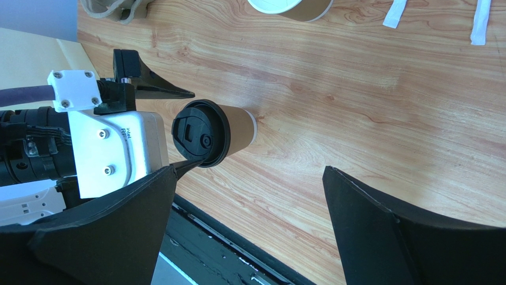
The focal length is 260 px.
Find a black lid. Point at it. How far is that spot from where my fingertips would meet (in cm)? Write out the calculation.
Where the fingertips would meet: at (248, 171), depth: about 14.9 cm
Black lid: at (201, 127), depth: about 31.3 cm
Ahead = object depth - fingertip depth = 31.3 - 14.9 = 16.4 cm
Right of the fingertips: about -5.9 cm
Down from the fingertips: about -3.5 cm
Straight-line distance = sqrt(ahead^2 + right^2 + down^2) = sqrt(16.4^2 + (-5.9)^2 + (-3.5)^2) = 17.8 cm
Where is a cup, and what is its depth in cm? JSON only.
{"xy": [294, 12], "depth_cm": 26.6}
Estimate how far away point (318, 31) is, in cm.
32.3
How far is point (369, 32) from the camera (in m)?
0.29
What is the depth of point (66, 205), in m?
0.50
